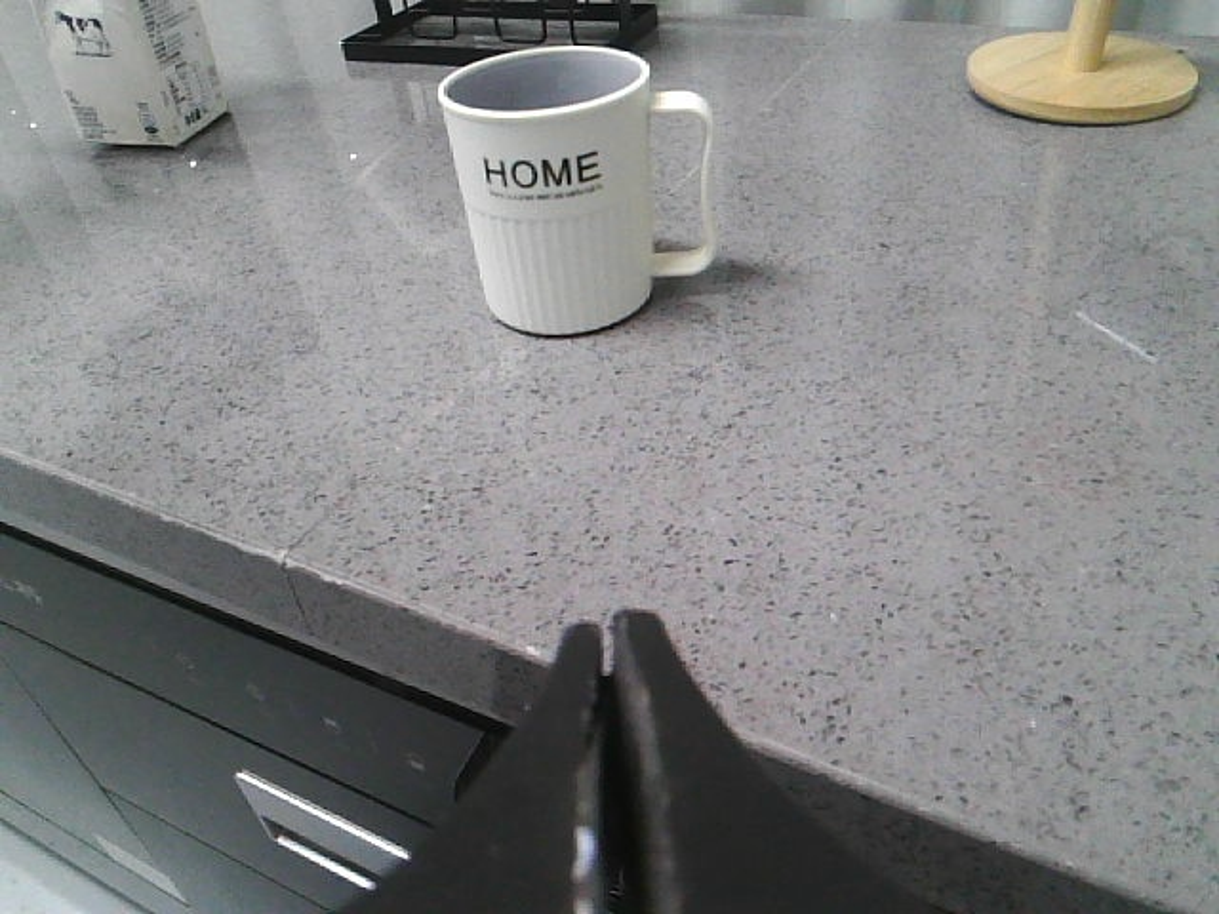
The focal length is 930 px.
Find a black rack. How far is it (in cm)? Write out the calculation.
Position in the image: (454, 33)
Edges: (360, 32), (650, 32)
Span in the image = 650 - 360 = 290 px
True span ≈ 24.3 cm
Distance from the camera = focal length * true span / span in the image = 930 * 24.3 / 290 = 77.9 cm
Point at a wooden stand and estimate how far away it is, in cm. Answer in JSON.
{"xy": [1080, 75], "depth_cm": 53.5}
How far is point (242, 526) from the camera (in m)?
0.314
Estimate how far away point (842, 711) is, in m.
0.232
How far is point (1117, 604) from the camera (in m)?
0.250
